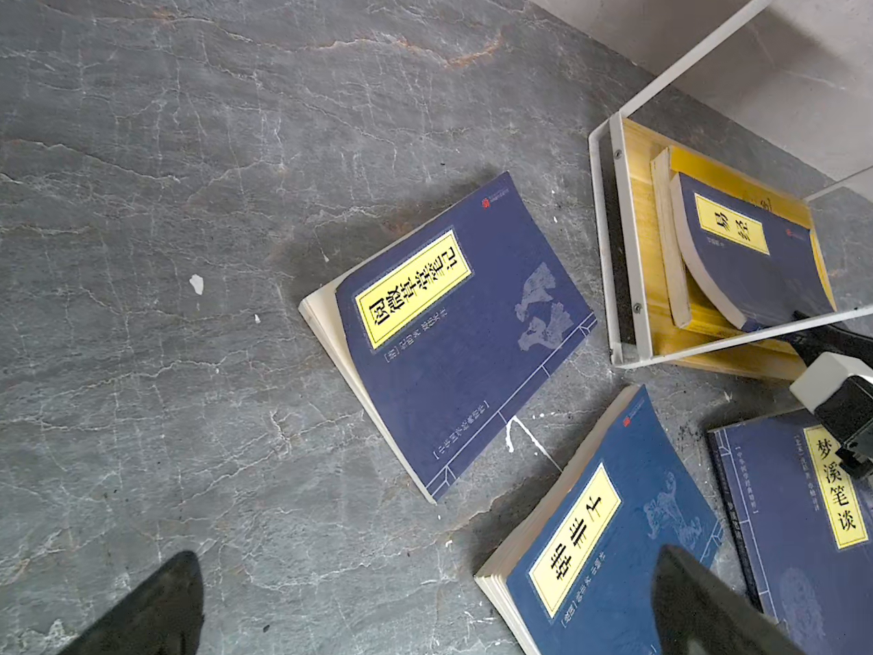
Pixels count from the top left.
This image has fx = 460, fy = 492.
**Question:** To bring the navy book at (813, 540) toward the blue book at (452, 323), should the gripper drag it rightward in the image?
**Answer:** No

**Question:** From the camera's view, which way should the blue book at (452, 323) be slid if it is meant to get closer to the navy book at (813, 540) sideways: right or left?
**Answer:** Right

